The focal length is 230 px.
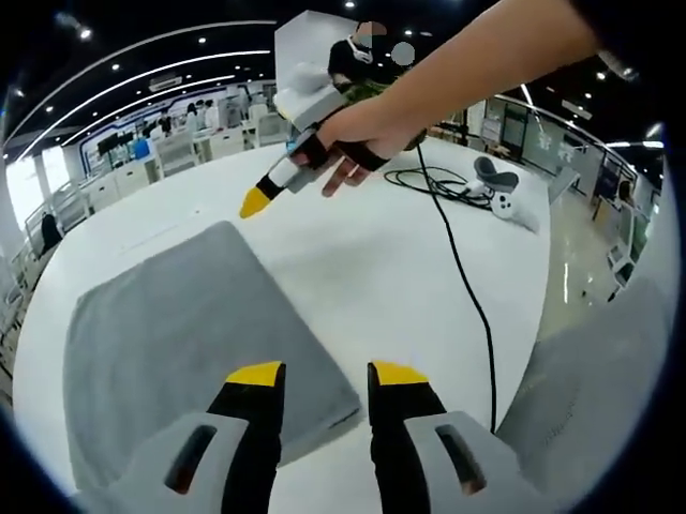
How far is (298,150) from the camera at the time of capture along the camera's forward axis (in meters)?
0.217

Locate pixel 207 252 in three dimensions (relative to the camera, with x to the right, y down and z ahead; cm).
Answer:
(-19.7, -1.3, 31.1)

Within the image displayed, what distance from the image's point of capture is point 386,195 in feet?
1.554

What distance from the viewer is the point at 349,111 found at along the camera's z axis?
0.644ft

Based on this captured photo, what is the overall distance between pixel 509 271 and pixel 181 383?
44.8 centimetres

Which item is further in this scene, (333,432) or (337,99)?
(337,99)

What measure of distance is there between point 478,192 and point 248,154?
0.887m

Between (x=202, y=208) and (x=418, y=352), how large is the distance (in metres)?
0.503

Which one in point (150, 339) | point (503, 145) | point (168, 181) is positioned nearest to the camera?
point (150, 339)

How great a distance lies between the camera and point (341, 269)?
287 millimetres

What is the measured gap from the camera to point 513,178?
1.558ft

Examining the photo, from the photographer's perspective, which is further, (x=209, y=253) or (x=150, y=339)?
(x=209, y=253)

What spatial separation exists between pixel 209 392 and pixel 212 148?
2703 mm

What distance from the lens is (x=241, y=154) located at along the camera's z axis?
878mm

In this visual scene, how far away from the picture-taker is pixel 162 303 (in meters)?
0.228

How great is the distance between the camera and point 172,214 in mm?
437

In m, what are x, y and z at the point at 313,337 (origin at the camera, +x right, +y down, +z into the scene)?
(-0.021, 0.073, 0.207)

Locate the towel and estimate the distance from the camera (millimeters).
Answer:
(172, 343), 187 millimeters
